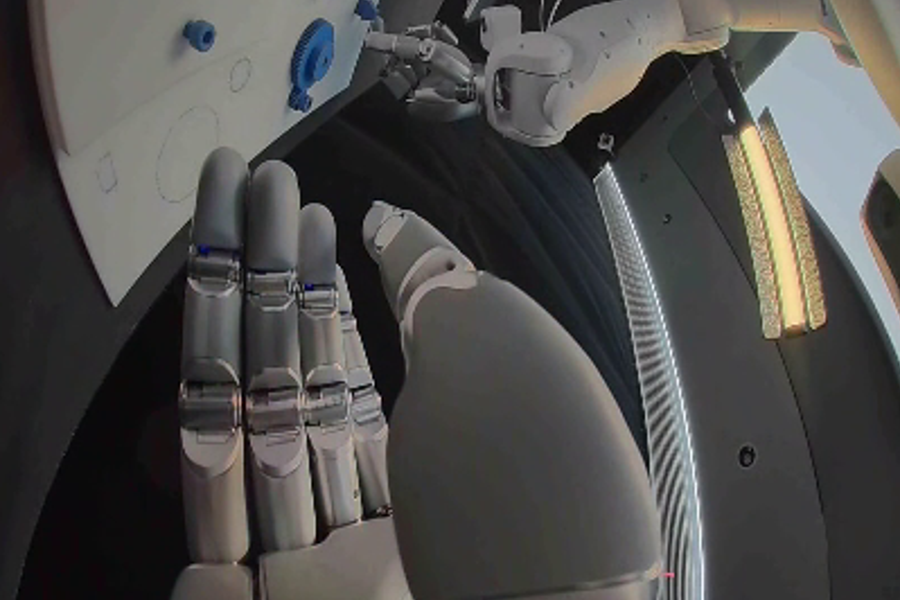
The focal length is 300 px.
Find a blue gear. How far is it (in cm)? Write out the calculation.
Pixel: (314, 50)
Opposite edges: (293, 106), (326, 24)
Apparent size = sqrt((326 - 293)^2 + (106 - 24)^2) = 88 px
Actual size ≈ 7.3 cm
Depth = focal length * actual size / apparent size = 300 * 7.3 / 88 = 24.9 cm
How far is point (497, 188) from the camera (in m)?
1.265
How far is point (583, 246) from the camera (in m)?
1.666
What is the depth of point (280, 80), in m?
0.228
